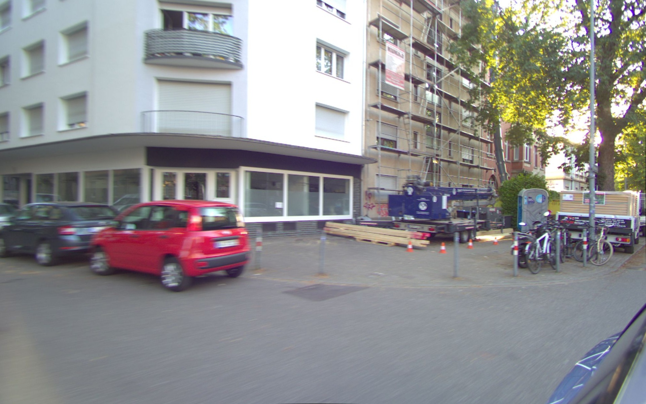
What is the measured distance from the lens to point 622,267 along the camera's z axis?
29.0 ft

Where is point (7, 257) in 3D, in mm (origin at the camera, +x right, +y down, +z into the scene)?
(-8329, 1522, 8939)

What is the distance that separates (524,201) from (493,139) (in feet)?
28.7

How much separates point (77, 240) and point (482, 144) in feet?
87.0

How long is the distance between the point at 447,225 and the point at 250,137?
759 cm

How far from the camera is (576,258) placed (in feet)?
32.5

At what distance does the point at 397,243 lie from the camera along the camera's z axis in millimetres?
11879

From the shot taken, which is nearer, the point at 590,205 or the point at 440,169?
the point at 590,205

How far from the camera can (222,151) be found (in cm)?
1221

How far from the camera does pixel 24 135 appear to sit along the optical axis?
1620 centimetres

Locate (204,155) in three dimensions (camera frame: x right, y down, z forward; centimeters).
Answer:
(-415, -148, 1213)

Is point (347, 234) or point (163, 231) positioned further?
point (347, 234)

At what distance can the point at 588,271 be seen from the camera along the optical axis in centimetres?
817

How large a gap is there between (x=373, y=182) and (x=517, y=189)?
8673mm

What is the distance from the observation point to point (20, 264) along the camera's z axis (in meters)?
7.83

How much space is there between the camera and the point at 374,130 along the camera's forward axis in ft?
57.1

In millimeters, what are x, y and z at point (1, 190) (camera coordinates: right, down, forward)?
(-16760, -419, 17662)

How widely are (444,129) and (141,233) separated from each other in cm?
2048

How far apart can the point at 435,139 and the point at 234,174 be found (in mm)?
12249

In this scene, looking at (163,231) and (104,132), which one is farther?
(104,132)

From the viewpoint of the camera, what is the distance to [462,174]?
2392cm

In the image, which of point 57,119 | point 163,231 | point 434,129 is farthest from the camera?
point 434,129

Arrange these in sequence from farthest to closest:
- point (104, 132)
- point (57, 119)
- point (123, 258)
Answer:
point (57, 119) > point (104, 132) > point (123, 258)
